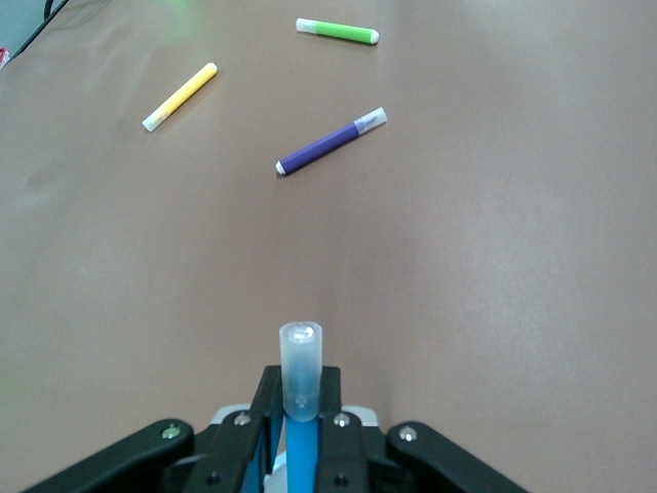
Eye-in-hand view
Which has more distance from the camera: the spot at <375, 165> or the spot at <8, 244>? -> The spot at <8, 244> lies farther out.
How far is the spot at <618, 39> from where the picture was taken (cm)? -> About 40.3 cm from the camera.
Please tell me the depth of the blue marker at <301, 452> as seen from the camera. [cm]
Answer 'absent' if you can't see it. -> 14.5 cm from the camera.
